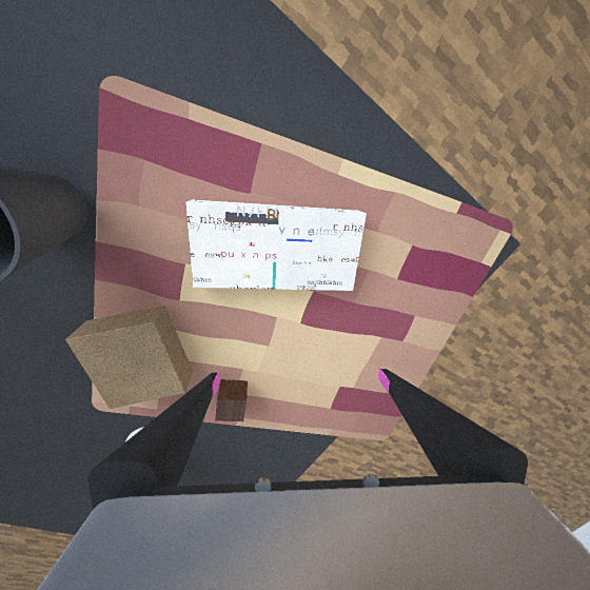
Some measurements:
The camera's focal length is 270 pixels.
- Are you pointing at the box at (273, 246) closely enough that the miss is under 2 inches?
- No.
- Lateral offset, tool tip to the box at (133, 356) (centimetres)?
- Left 18 centimetres.
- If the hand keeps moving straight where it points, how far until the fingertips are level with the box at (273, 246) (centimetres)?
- 13 centimetres.
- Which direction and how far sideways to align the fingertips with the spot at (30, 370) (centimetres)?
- Left 32 centimetres.
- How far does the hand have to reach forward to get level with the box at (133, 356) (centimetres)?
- 13 centimetres.
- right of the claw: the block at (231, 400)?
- No.
